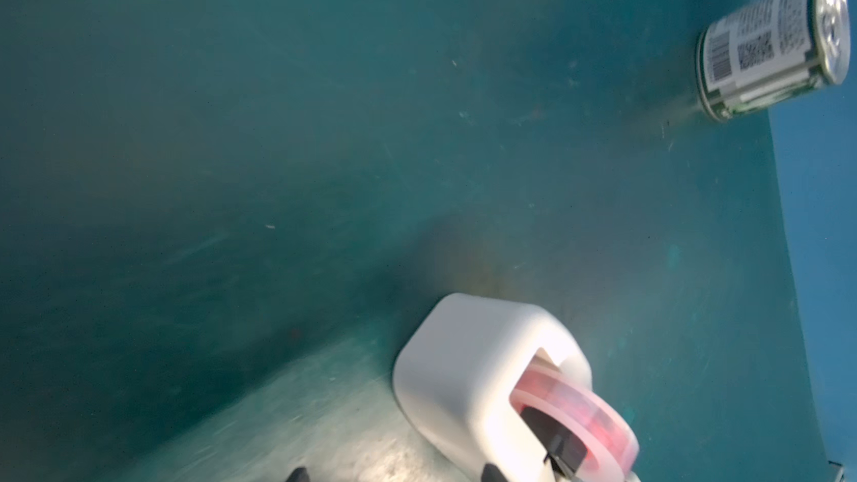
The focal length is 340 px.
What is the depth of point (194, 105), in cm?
10.8
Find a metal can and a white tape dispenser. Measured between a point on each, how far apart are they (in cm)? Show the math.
Metal can: at (773, 52), depth: about 22.4 cm
White tape dispenser: at (491, 380), depth: about 10.5 cm
Difference across the image: about 27.2 cm
Depth difference = 22.4 - 10.5 = 11.9 cm
Total distance = sqrt(difference across the image^2 + depth difference^2) = sqrt(27.2^2 + 11.9^2) = 29.7 cm
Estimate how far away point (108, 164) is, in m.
0.10
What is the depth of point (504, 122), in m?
0.17
